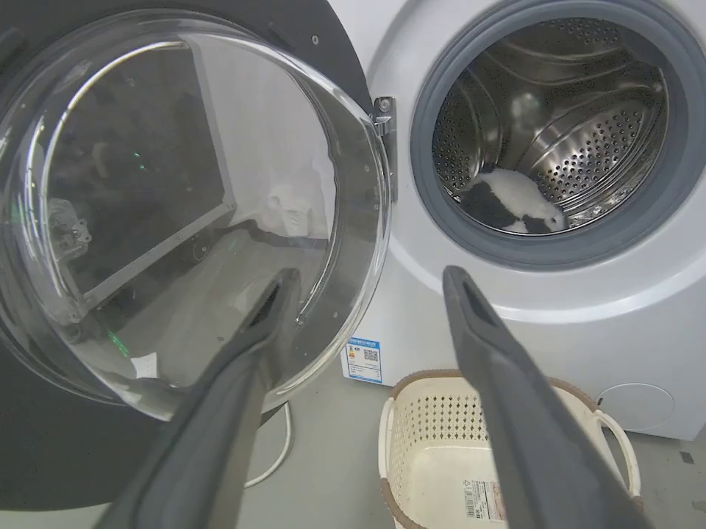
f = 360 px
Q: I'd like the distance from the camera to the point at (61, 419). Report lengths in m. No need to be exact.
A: 0.23m
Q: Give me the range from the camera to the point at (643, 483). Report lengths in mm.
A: 515mm
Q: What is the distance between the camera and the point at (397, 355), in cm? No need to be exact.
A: 65cm
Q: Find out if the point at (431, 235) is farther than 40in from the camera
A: no
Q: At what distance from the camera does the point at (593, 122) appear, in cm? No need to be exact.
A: 66cm
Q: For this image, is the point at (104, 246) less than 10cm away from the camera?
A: no
